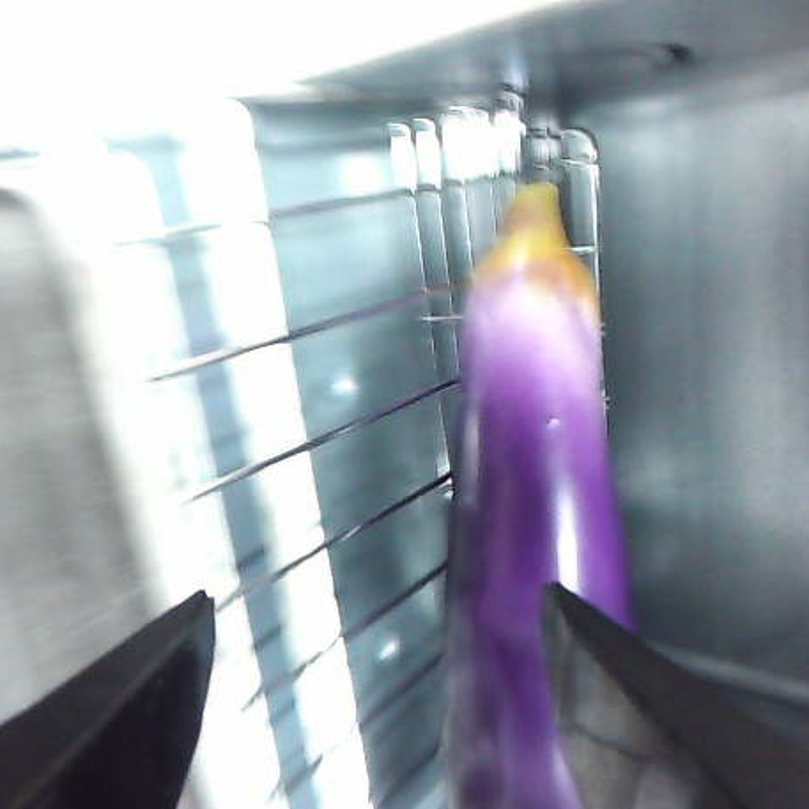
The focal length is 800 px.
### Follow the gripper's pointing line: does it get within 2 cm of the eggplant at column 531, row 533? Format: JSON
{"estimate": false}

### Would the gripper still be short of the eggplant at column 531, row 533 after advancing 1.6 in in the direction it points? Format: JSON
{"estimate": true}

